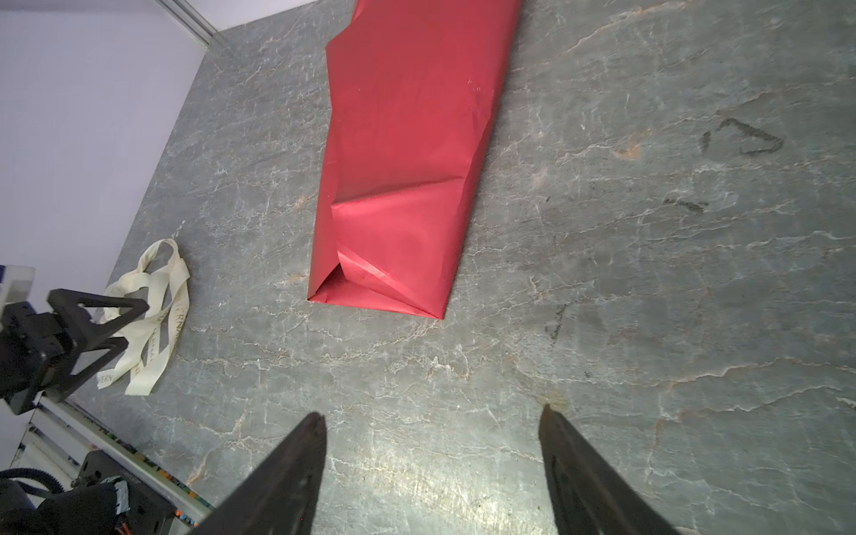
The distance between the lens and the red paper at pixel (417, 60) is 32.5 cm.
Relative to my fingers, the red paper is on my left.
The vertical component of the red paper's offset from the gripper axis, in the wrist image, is 11.9 cm up.
